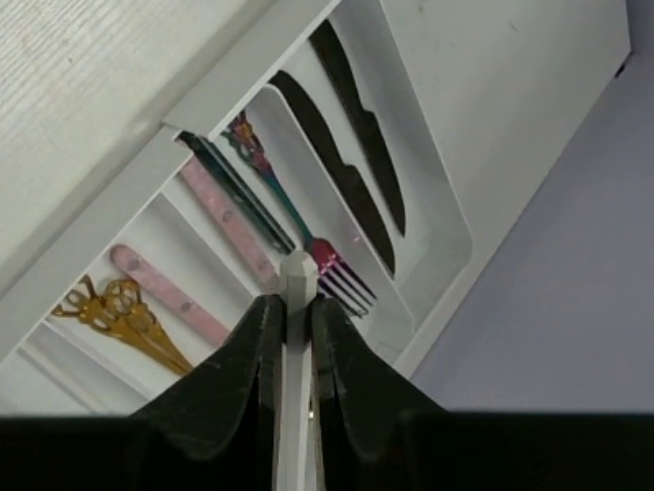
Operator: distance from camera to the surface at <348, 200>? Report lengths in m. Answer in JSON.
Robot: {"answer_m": 0.452}
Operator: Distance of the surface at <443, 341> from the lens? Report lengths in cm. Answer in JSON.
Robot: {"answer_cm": 65.0}
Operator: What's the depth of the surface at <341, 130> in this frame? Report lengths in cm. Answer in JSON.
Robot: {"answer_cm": 42.8}
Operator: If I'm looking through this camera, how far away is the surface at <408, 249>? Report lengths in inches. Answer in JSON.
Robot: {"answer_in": 20.8}
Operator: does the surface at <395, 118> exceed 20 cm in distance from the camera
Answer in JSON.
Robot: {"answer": true}
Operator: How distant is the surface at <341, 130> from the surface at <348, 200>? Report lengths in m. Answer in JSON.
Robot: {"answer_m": 0.052}
